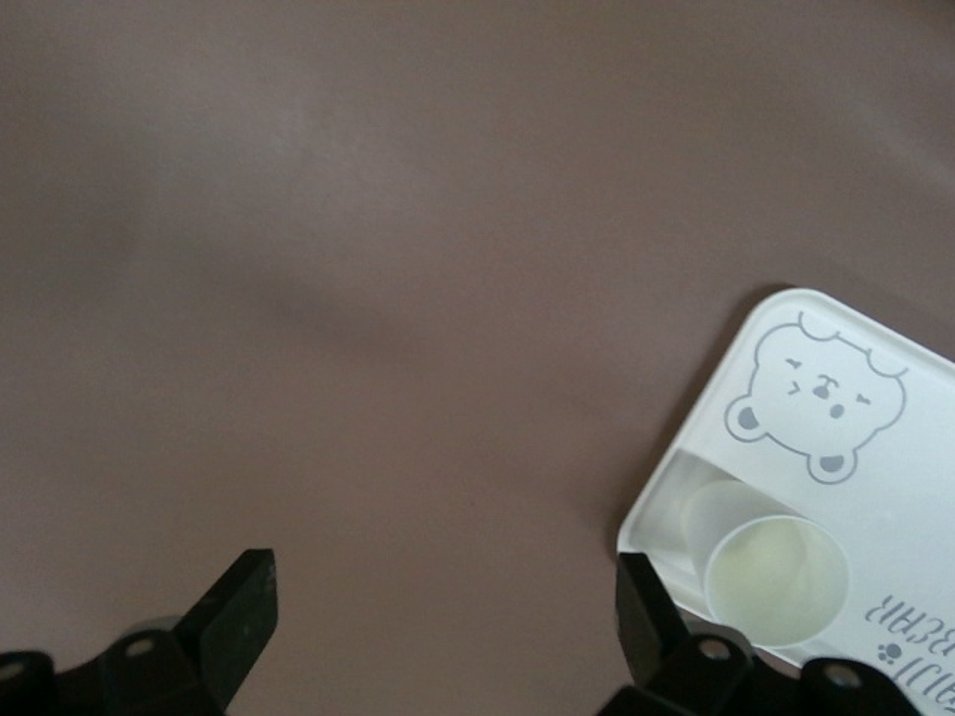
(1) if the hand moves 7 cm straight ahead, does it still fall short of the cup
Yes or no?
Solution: Yes.
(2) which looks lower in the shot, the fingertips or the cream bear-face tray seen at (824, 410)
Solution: The fingertips.
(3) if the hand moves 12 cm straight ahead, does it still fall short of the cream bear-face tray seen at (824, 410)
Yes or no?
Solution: Yes.
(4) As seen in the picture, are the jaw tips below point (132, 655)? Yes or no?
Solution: No.
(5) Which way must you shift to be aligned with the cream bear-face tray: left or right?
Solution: right
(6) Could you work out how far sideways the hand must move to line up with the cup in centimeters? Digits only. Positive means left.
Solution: -19.7
